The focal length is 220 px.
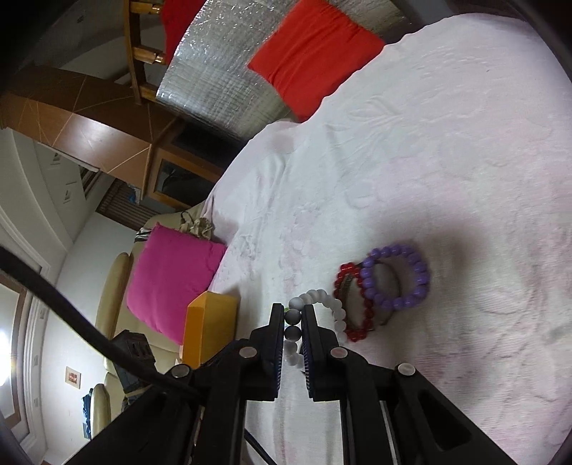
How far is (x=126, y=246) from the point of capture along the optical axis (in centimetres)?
357.4

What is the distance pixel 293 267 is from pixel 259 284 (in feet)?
0.321

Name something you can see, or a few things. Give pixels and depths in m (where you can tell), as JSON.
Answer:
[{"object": "white bracelet", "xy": [321, 297]}, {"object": "orange box", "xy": [211, 322], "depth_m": 0.350}, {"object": "red bracelet", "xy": [345, 271]}]

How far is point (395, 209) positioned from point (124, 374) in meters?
0.299

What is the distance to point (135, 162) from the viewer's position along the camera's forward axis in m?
0.851

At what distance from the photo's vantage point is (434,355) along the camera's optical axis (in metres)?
0.113

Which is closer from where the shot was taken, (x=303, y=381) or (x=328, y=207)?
(x=303, y=381)

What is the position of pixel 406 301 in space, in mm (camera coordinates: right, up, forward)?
(87, -37, 143)

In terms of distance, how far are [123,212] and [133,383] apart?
5.045 meters

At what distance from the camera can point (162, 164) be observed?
0.867 meters

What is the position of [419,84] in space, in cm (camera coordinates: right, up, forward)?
(18.2, 23.6, 19.9)

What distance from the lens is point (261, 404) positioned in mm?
242

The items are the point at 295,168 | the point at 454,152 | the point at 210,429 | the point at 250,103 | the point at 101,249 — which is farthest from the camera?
the point at 101,249

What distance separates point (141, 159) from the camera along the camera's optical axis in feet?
2.752

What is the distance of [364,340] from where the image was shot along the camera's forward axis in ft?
0.547

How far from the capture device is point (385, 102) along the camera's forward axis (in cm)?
25.1

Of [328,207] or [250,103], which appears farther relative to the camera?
[250,103]

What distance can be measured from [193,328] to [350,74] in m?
0.816
